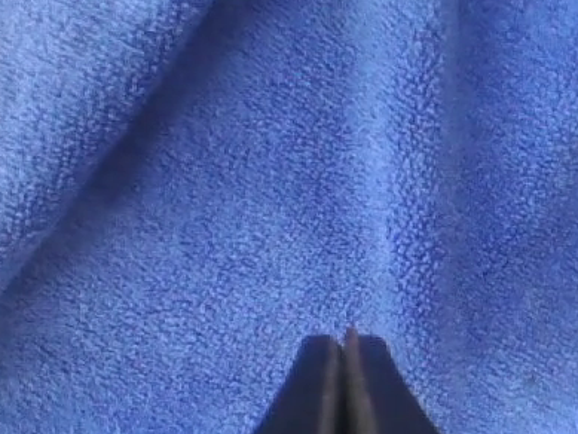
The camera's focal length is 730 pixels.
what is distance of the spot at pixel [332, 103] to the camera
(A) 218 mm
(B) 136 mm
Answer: B
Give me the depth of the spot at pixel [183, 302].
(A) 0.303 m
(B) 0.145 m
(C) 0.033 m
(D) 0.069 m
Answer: B
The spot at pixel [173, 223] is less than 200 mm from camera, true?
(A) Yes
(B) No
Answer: A
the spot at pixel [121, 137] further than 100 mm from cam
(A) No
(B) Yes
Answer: B
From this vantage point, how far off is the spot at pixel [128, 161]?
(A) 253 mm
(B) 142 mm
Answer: B
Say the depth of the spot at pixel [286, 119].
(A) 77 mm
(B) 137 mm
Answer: B
